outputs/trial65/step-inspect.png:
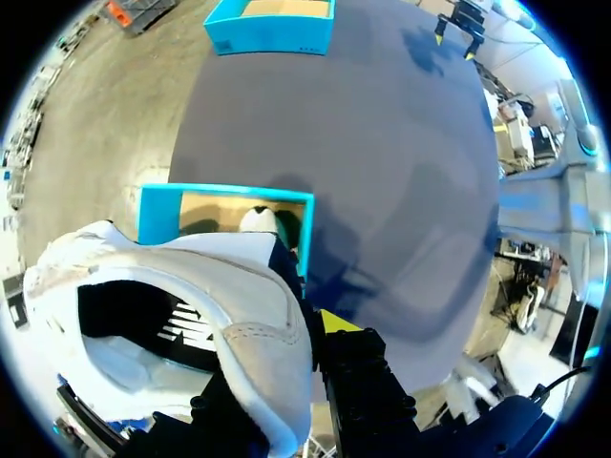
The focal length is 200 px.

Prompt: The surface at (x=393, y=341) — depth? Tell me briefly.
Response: 18.1 inches, roughly.

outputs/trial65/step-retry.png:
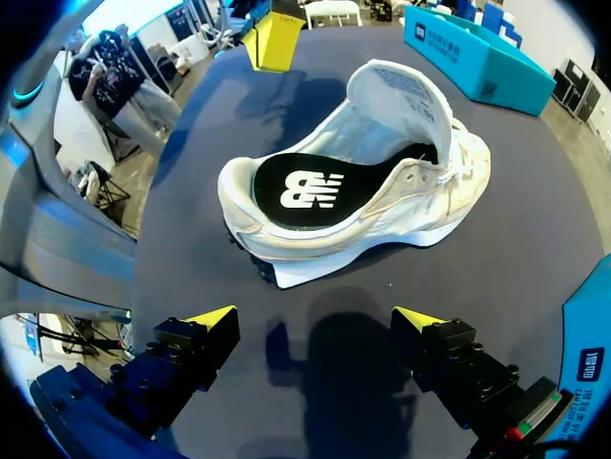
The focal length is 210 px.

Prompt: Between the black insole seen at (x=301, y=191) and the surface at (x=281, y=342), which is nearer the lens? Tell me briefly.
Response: I'd say the black insole seen at (x=301, y=191).

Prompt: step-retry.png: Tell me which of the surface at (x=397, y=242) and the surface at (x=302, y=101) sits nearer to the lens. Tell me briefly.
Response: The surface at (x=397, y=242) is closer to the camera.

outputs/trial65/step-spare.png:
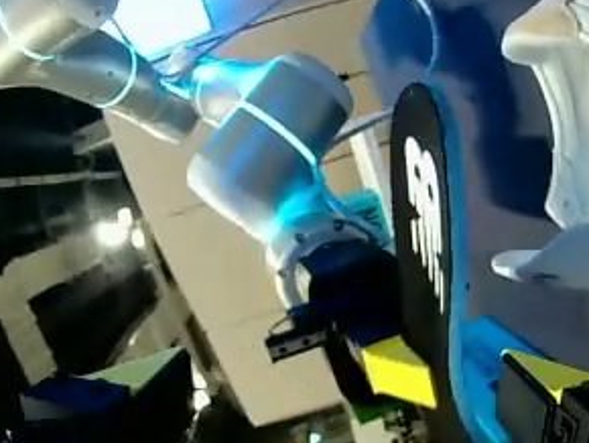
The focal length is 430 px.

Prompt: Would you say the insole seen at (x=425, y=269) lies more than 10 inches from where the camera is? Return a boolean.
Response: False

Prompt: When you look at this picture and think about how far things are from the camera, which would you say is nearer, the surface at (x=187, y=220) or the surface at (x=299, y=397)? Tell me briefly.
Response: The surface at (x=187, y=220) is closest.

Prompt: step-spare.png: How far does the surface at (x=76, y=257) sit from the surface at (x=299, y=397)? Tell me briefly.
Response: The distance is about 170.2 inches.

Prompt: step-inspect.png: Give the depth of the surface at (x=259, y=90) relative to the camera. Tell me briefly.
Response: About 15.0 inches.

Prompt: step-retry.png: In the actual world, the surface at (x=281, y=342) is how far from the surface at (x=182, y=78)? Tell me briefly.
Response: It's about 162.0 inches.

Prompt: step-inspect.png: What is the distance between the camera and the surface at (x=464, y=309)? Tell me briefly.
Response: It's 18.2 inches away.

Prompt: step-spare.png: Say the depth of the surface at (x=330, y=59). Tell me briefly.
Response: Approximately 81.7 inches.

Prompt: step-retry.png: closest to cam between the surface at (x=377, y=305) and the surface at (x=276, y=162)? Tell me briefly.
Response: That would be the surface at (x=276, y=162).

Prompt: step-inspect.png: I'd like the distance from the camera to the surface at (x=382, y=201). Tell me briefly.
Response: The surface at (x=382, y=201) sits about 16.5 inches away.

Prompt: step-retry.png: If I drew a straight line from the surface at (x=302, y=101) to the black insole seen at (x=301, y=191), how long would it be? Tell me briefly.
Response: It's about 10.1 inches.

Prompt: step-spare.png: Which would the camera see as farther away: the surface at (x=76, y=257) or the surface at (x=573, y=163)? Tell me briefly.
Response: It would be the surface at (x=76, y=257).

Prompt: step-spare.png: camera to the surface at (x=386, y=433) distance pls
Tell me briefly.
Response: It's 247.1 inches away.

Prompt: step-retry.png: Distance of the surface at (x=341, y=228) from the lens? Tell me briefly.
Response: It's about 5.0 inches away.

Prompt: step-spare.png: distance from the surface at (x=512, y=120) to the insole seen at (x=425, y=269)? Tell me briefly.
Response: Around 14.5 inches, point to point.

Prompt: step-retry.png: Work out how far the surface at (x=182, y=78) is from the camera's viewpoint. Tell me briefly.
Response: It's about 98.3 inches away.

